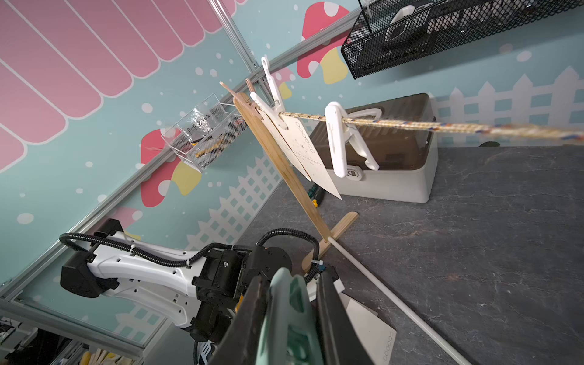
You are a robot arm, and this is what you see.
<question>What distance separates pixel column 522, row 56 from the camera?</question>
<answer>About 44.2 centimeters.</answer>
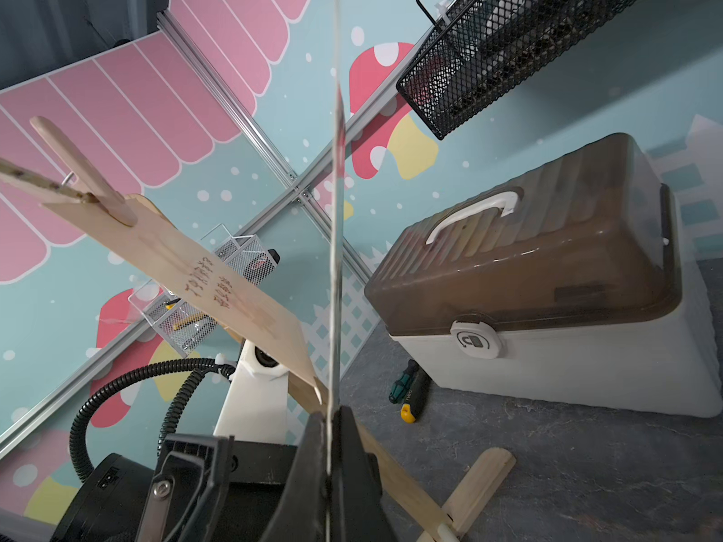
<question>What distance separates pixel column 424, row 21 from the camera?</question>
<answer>About 46.2 centimeters.</answer>
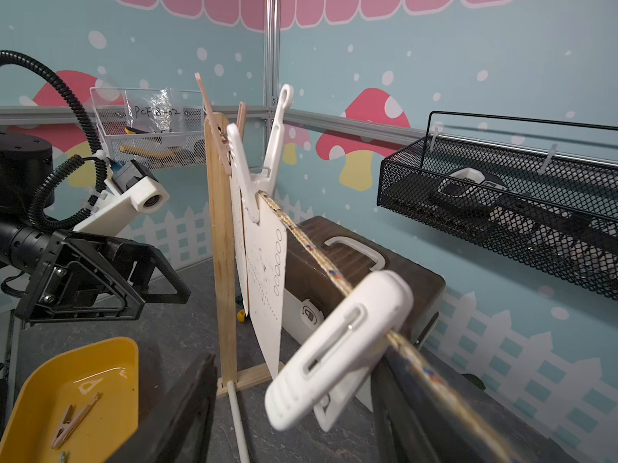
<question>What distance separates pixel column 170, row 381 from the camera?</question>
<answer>About 49.1 centimeters.</answer>
